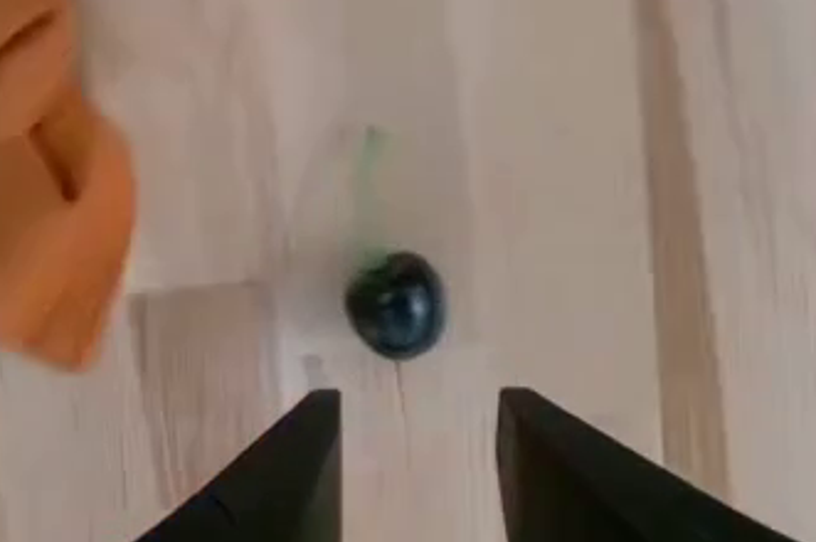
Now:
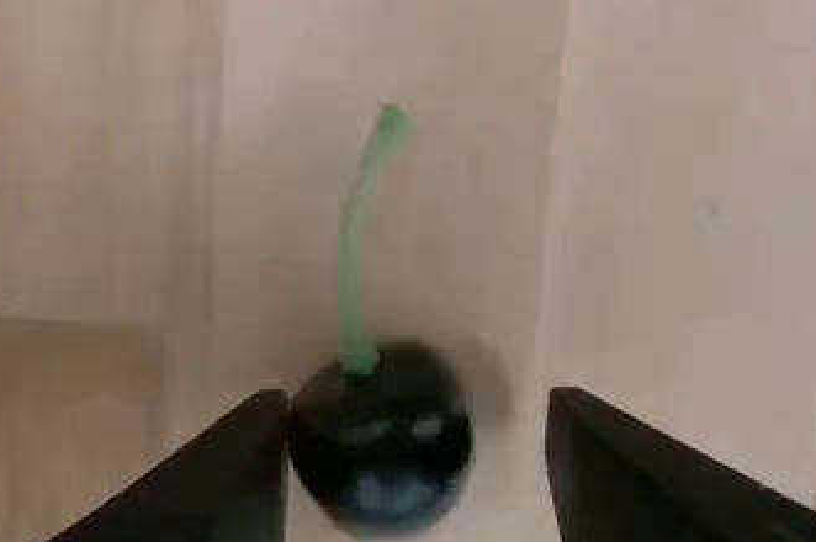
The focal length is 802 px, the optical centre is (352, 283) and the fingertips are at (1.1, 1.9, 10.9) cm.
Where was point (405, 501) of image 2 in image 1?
[414, 333]
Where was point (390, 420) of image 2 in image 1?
[396, 289]
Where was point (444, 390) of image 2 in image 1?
[424, 274]
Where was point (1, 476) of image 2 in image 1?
[190, 383]
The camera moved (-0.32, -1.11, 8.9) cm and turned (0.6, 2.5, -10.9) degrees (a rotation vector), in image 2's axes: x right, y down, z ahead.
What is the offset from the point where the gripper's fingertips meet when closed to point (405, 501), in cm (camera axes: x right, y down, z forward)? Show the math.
Match in image 1: (414, 333)
Lens distortion: small
Corrected for the turn = (414, 333) rotated by (-0.6, -2.5, 10.9) degrees = (368, 349)
Shift in y = 349 − 501 = -152 px
Pixels from centre = 349 − 283 = 66 px
Depth = (focal length × move down − pixels from centre × move ahead) ÷ shift = (802 × (-1.11) − 66 × 8.9) ÷ (-152) = (-890.22 − 587.4) ÷ (-152) = -1477.62 ÷ (-152) = 9.7 cm
Right of the camera = (x − centre x) × depth ÷ focal length = (405 − 352) × 9.7 ÷ 802 = 0.6 cm
Down from the camera = (y − centre y) × depth ÷ focal length = (501 − 283) × 9.7 ÷ 802 = 2.6 cm
Offset = (right, down, depth) − fingertips = (0.6, 2.6, 9.7) − (1.1, 1.9, 10.9) = (-0.5, 0.7, -1.2) cm
Between the fingers? yes
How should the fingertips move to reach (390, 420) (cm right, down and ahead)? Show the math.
Match in image 1: (396, 289)
Lens distortion: small
Corrected for the turn = (396, 289) rotated by (-0.6, -2.5, 10.9) degrees = (358, 302)
Shift in y = 302 − 420 = -118 px
Pixels from centre = 302 − 283 = 19 px
Depth = (focal length × move down − pixels from centre × move ahead) ÷ shift = (802 × (-1.11) − 19 × 8.9) ÷ (-118) = (-890.22 − 169.1) ÷ (-118) = -1059.32 ÷ (-118) = 9.0 cm
Right of the camera = (x − centre x) × depth ÷ focal length = (390 − 352) × 9.0 ÷ 802 = 0.4 cm
Down from the camera = (y − centre y) × depth ÷ focal length = (420 − 283) × 9.0 ÷ 802 = 1.5 cm
Offset = (right, down, depth) − fingertips = (0.4, 1.5, 9.0) − (1.1, 1.9, 10.9) = (-0.7, -0.4, -1.9) cm
Between the fingers? yes
